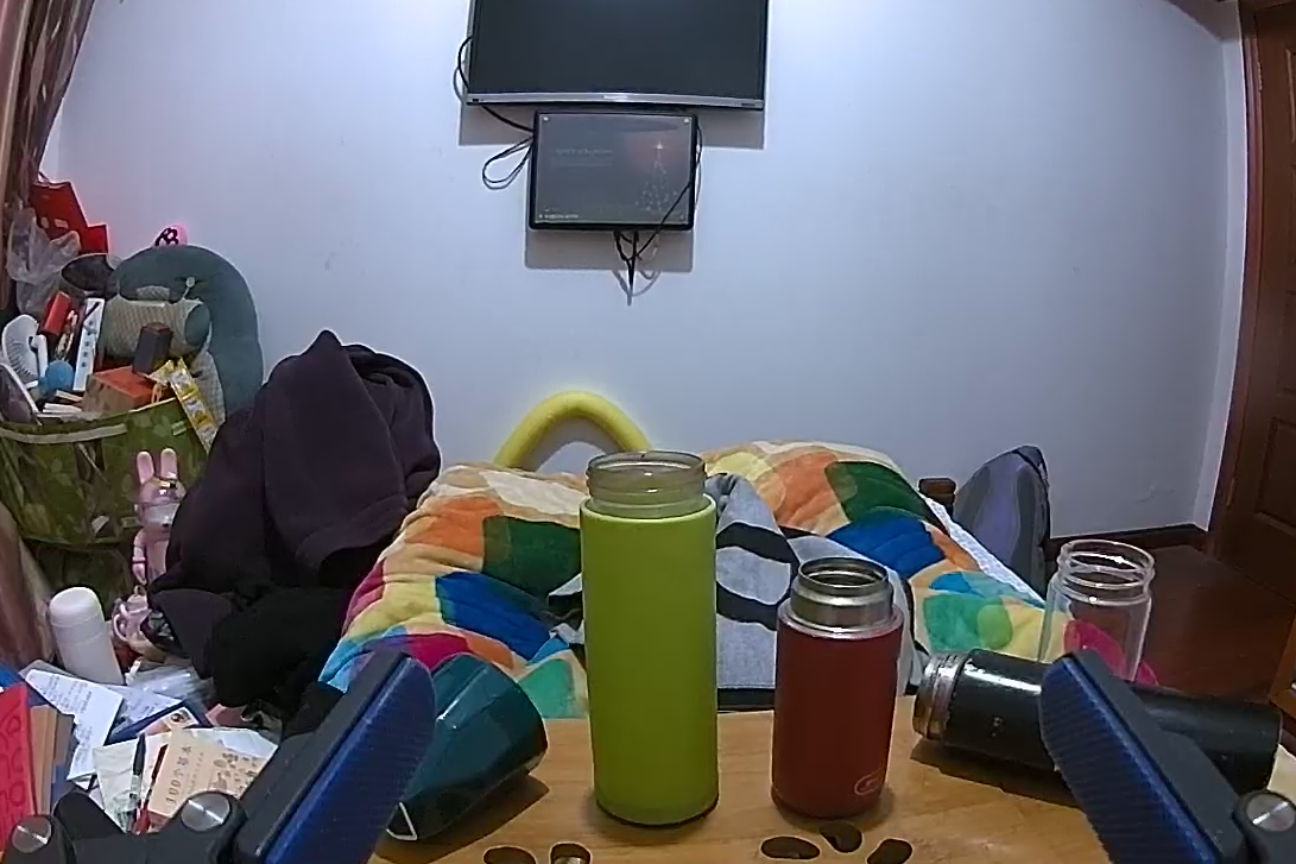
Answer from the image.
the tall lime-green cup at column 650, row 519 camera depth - 30.0cm
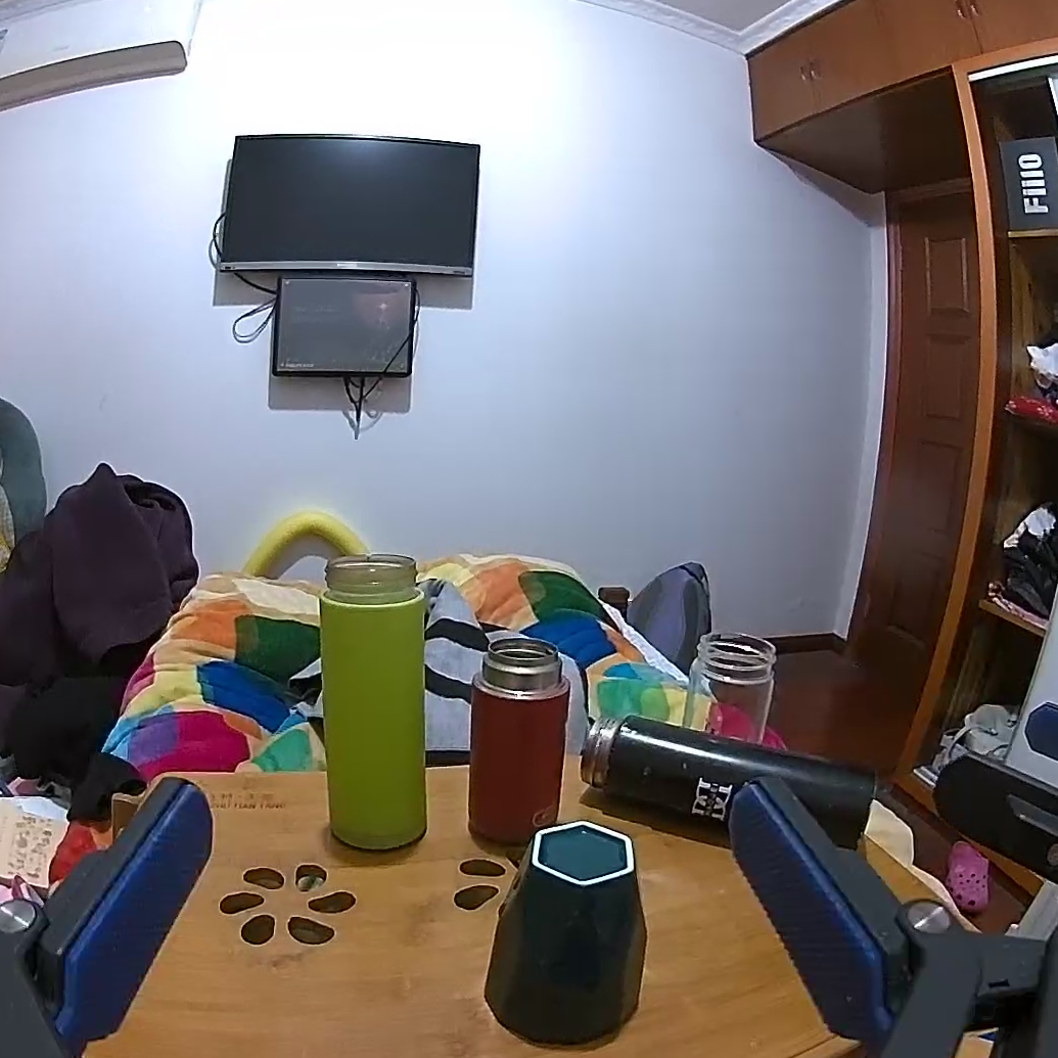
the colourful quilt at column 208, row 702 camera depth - 73.2cm
